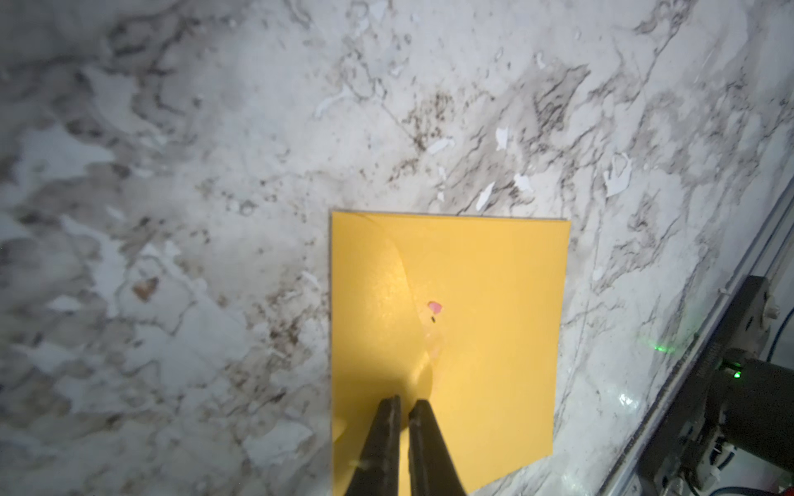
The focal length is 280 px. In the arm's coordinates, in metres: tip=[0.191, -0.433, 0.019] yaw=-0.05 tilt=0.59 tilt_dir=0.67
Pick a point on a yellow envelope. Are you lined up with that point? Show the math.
Yellow envelope: pixel (448, 288)
Spot straight below the gripper: (401, 410)
Gap right in the image ≈ 0.015 m
Gap up in the image ≈ 0.040 m
Image right, in the arm's axes = (cos(yaw), sin(yaw)) = (cos(-0.05), sin(-0.05)) = (0.999, -0.050)
Image up, in the arm's axes = (-sin(yaw), cos(yaw)) = (0.050, 0.999)
Move = gap right × image right + gap up × image up = 0.015 × (0.999, -0.050) + 0.040 × (0.050, 0.999) = (0.017, 0.039) m
Target = tip + move = (0.191, -0.433) + (0.017, 0.039) = (0.208, -0.394) m
Length of the move = √(0.017² + 0.039²) = 0.043 m
Lined up (within 0.02 m)? 0.043 ≥ 0.02, so no
